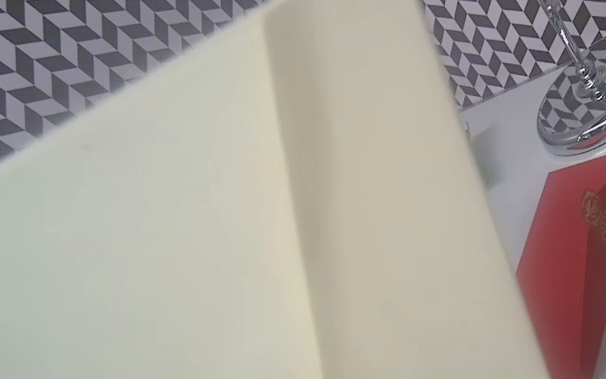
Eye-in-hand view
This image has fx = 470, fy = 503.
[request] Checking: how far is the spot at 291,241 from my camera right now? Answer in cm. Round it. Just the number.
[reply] 7
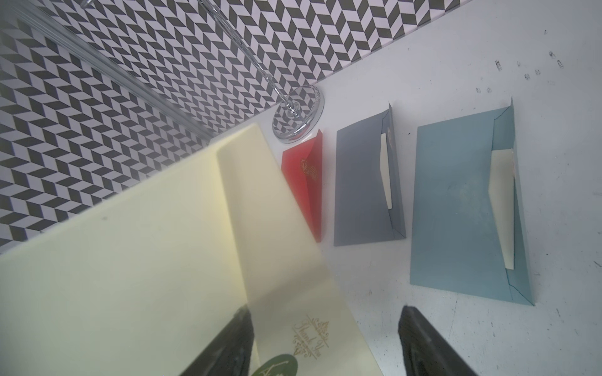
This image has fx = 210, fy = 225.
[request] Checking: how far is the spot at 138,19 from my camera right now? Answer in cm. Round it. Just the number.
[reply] 47
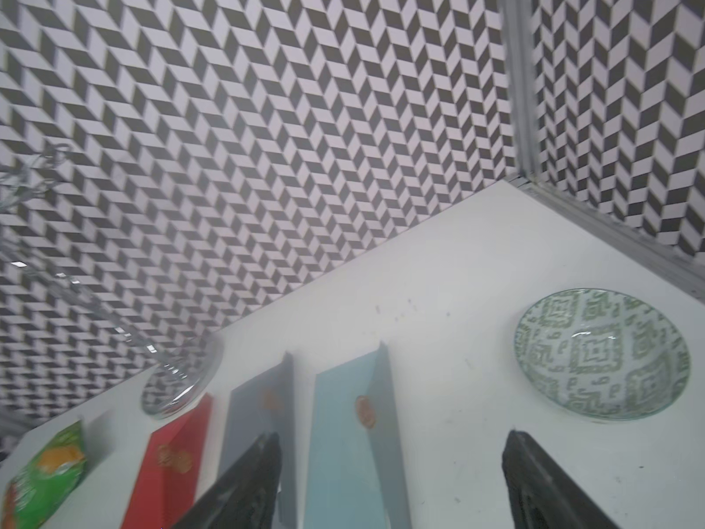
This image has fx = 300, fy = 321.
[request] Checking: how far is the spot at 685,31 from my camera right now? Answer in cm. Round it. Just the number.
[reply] 25
